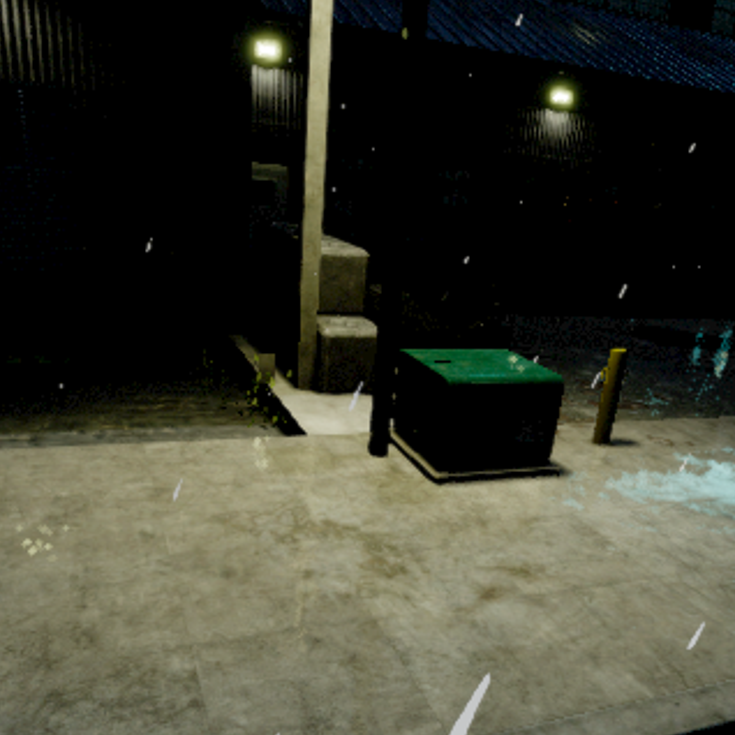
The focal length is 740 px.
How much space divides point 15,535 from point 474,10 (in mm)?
18095

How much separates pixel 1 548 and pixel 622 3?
28.8 metres

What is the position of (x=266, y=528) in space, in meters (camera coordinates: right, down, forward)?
(-0.85, 1.41, 6.22)

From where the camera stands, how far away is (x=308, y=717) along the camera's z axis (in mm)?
3958

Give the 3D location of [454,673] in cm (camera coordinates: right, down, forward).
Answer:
(55, 195, 442)

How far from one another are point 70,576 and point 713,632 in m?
4.69

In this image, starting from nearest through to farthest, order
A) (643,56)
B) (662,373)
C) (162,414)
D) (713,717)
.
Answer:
(713,717), (162,414), (662,373), (643,56)

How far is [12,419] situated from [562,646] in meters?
8.40

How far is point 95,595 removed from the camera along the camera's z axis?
199 inches

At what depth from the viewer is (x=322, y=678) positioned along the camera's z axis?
14.1 ft

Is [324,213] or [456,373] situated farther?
[324,213]

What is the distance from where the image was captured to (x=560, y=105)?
80.6 feet

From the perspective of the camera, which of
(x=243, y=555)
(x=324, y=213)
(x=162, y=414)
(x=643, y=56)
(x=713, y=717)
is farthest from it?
(x=324, y=213)

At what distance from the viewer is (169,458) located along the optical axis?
7.57m

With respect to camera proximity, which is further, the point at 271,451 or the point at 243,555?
the point at 271,451

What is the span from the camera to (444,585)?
215 inches

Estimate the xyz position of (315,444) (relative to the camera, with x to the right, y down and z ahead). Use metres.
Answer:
(-0.57, 0.92, 8.27)

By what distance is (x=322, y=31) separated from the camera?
396 inches

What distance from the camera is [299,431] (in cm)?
966

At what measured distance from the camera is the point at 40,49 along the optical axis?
1440 cm

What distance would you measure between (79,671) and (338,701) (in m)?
1.54

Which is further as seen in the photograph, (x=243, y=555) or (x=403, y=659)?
(x=243, y=555)

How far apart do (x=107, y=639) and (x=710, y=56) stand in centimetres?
2397
